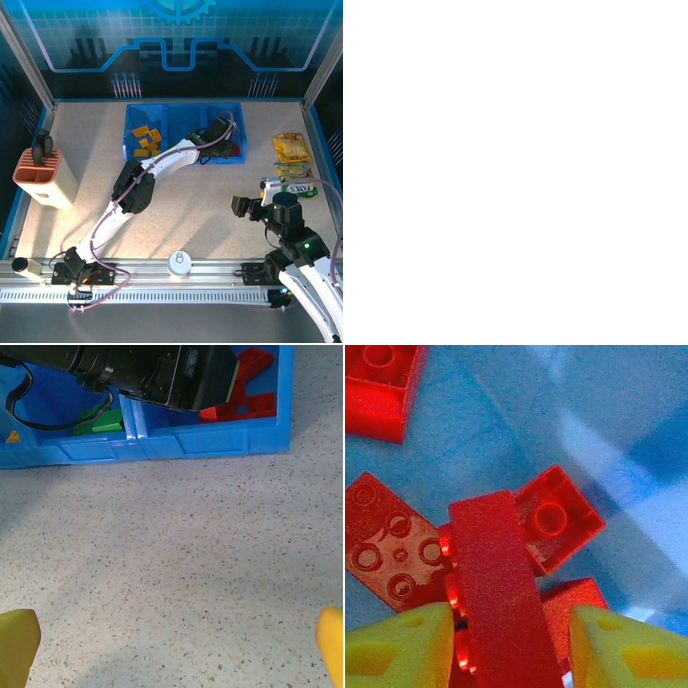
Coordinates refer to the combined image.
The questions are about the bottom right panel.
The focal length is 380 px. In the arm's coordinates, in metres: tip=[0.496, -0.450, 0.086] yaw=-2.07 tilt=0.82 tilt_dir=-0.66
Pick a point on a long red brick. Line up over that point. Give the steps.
Long red brick: pixel (490, 564)
Spot straight below the gripper: (510, 624)
Error right in the image: about -0.005 m
Error up in the image: about 0.014 m
Image right, in the arm's axes = (cos(yaw), sin(yaw)) = (cos(-2.07), sin(-2.07)) = (-0.479, -0.878)
Image up, in the arm's axes = (-sin(yaw), cos(yaw)) = (0.878, -0.479)
Move = error right * image right + error up * image up = -0.005 * (-0.479, -0.878) + 0.014 * (0.878, -0.479) = (0.015, -0.002) m
Target = tip + move = (0.496, -0.450) + (0.015, -0.002) = (0.511, -0.452) m
Length of the move = sqrt(0.015^2 + (-0.002)^2) = 0.015 m
Already lined up (within 0.02 m)? 0.015 < 0.02, so yes
